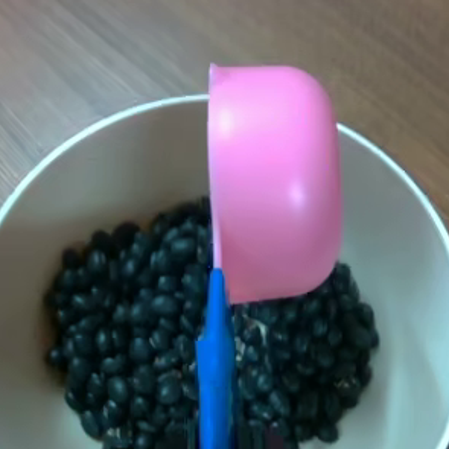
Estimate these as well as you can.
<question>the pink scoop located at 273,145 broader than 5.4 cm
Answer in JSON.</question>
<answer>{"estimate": false}</answer>
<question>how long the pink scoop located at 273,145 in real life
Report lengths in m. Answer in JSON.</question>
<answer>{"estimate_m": 0.066}</answer>
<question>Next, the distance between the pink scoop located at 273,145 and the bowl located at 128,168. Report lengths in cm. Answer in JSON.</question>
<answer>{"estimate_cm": 10.0}</answer>
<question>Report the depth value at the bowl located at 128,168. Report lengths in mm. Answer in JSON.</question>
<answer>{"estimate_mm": 209}</answer>
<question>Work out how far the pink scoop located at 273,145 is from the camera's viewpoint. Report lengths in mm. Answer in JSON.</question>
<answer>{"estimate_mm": 125}</answer>
